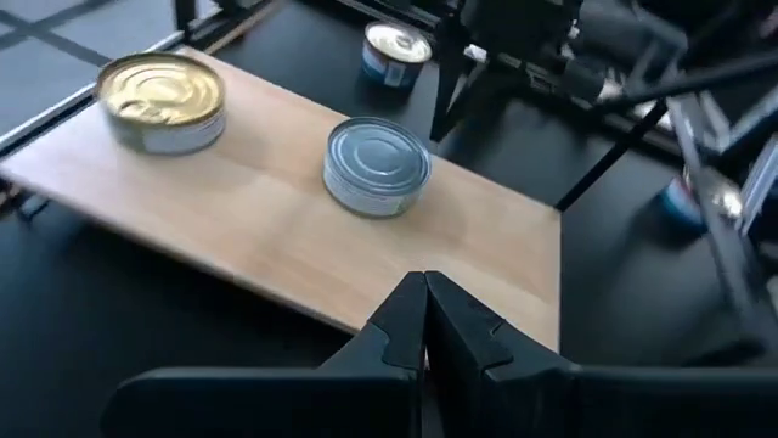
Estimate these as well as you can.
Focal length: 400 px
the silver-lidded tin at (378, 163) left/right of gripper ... left
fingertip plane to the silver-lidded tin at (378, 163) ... 217 mm
